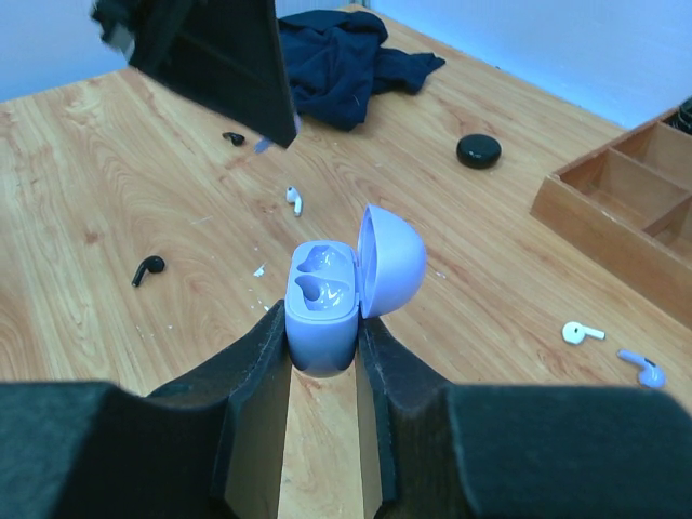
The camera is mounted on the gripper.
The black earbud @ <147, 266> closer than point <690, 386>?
No
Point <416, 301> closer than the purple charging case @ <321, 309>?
No
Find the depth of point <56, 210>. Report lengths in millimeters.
Approx. 428 mm
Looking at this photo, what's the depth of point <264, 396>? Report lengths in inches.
Approx. 3.5 in
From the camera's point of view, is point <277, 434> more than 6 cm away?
Yes
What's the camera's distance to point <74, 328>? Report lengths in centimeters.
Approx. 33.5 cm
